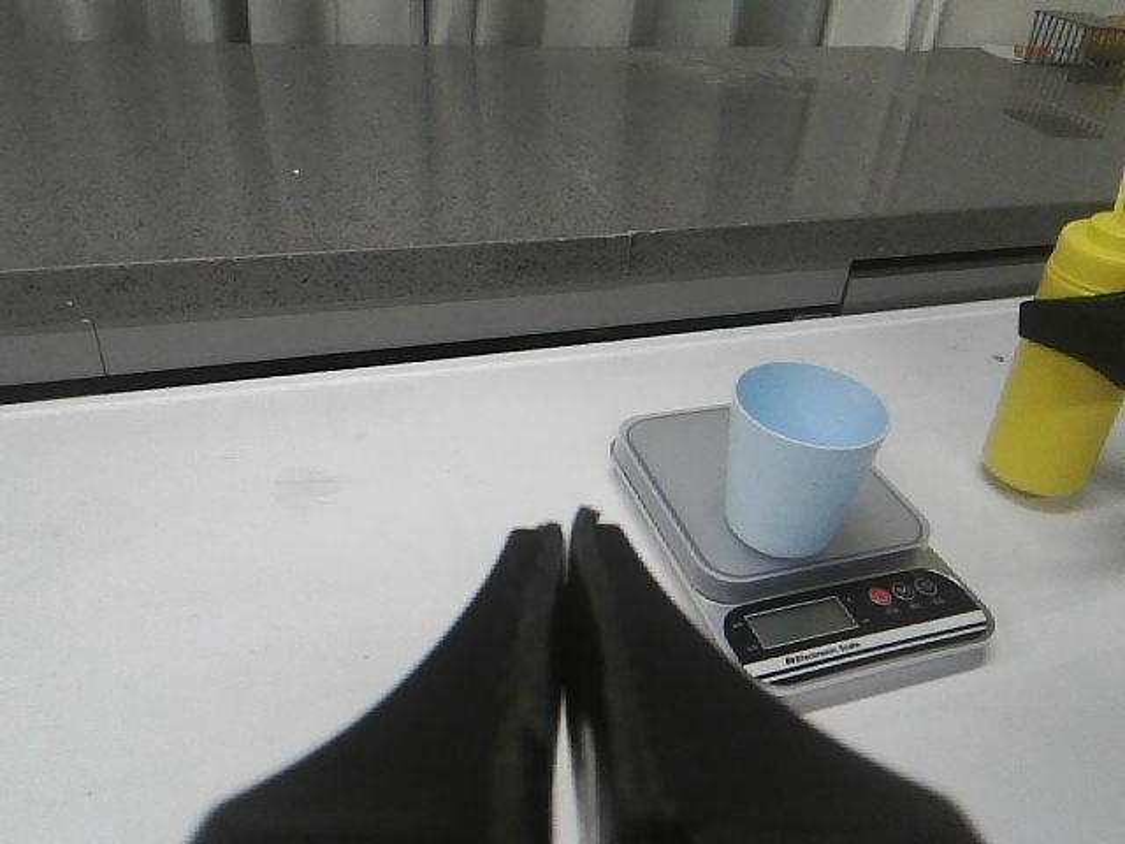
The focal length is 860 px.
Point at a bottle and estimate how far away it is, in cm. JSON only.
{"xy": [1060, 403], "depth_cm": 51.4}
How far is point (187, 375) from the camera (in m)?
0.617
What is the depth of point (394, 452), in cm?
56.6
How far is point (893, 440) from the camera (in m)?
0.614
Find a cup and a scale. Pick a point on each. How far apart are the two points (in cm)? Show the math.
Cup: at (811, 426), depth ≈ 46.4 cm
Scale: at (869, 616), depth ≈ 44.5 cm
Gap across the image ≈ 9.9 cm
Depth gap = 46.4 − 44.5 = 1.9 cm
Distance = √(gap across the image² + depth gap²) = √(9.9² + 1.9²) = 10.1 cm
